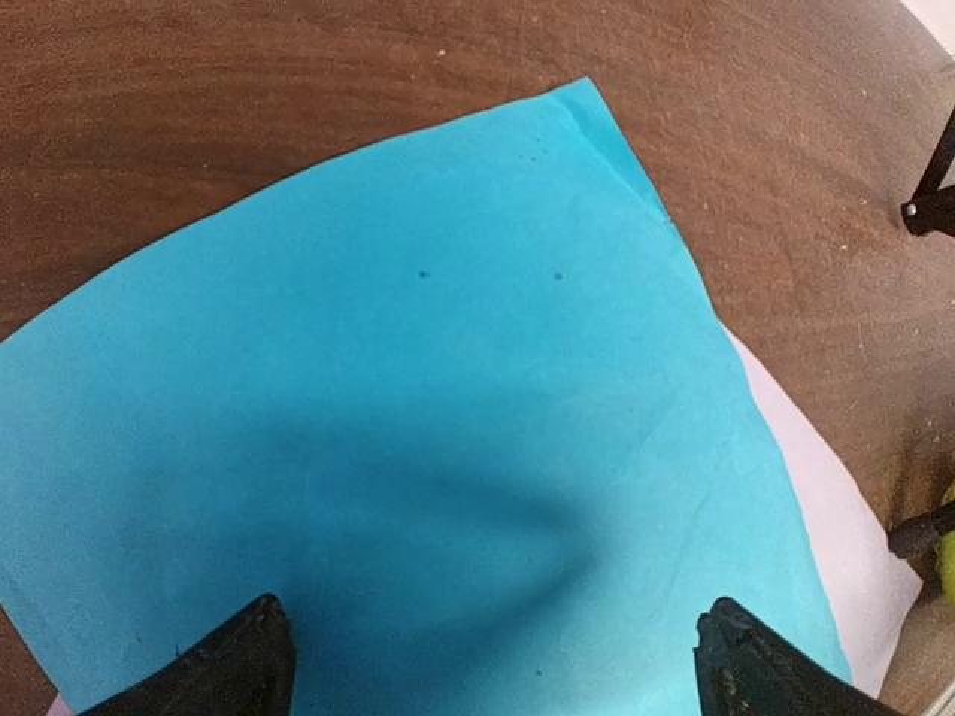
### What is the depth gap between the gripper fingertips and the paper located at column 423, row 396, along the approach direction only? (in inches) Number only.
1.4

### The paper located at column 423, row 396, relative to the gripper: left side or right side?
left

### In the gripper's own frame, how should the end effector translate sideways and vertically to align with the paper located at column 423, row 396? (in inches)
left: 0.6, up: 1.4

